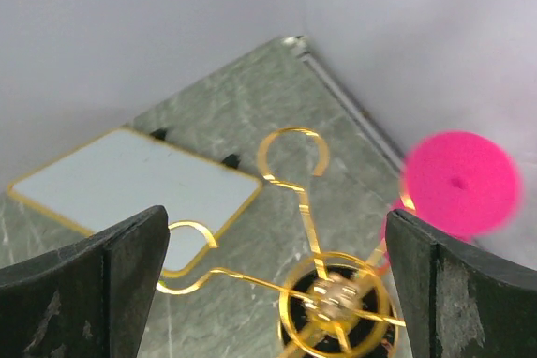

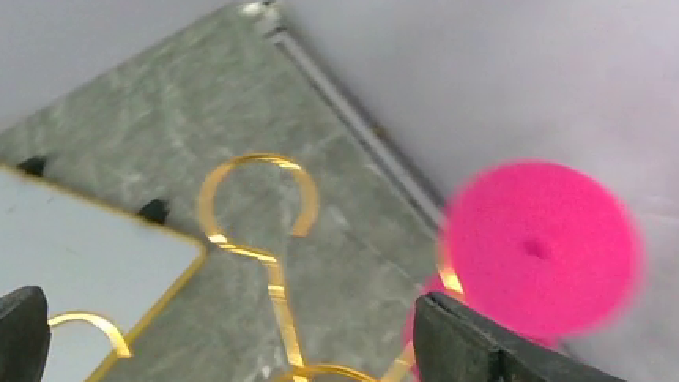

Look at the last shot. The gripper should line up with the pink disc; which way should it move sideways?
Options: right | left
right
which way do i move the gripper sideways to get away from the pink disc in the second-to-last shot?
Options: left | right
left
